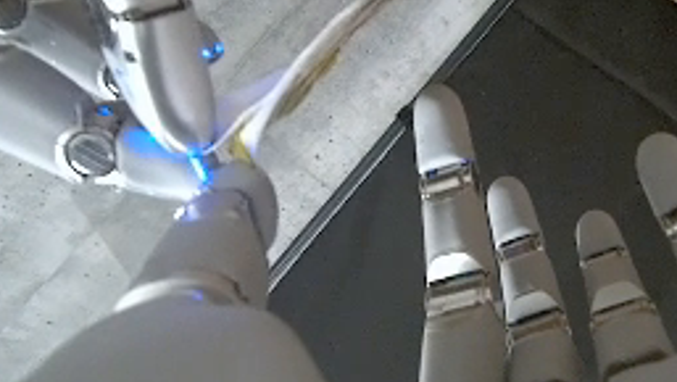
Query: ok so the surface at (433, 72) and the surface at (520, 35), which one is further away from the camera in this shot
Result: The surface at (433, 72).
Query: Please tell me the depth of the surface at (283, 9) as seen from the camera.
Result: 84 cm.
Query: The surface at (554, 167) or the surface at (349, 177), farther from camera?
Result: The surface at (349, 177).
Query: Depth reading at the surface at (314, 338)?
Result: 84 cm.
